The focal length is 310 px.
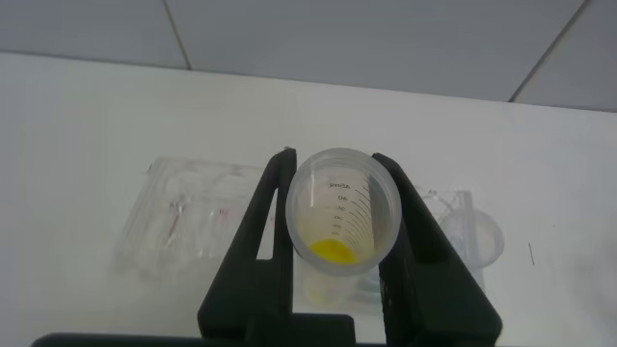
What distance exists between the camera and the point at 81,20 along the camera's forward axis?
1.225ft

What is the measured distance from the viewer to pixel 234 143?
34.9 centimetres

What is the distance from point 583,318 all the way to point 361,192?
0.273 metres

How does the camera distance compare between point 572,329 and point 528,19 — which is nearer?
point 572,329

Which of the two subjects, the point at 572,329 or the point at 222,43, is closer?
the point at 572,329

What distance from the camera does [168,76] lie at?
0.408 meters

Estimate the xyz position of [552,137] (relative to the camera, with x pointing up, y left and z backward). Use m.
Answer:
(0.044, -0.275, -0.346)

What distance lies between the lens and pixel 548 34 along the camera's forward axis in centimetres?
30.1

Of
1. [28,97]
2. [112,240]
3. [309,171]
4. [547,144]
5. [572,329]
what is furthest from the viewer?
[28,97]

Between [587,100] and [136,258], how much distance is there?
50.9cm

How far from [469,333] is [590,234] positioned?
320 millimetres

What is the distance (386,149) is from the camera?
338 mm

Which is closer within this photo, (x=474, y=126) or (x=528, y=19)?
(x=528, y=19)

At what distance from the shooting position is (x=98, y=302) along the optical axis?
0.260 meters

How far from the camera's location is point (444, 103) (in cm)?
37.4

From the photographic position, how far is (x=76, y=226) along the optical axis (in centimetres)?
29.8

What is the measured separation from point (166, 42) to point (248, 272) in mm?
393

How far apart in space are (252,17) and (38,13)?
0.271 metres

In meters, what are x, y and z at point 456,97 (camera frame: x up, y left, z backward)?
(0.096, -0.183, -0.379)

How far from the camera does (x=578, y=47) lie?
307 mm

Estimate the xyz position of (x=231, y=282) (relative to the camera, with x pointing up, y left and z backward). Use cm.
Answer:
(-2.5, 1.7, -7.2)

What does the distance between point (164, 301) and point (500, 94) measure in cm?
41.7

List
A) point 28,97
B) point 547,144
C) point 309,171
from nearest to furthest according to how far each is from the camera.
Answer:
point 309,171
point 547,144
point 28,97
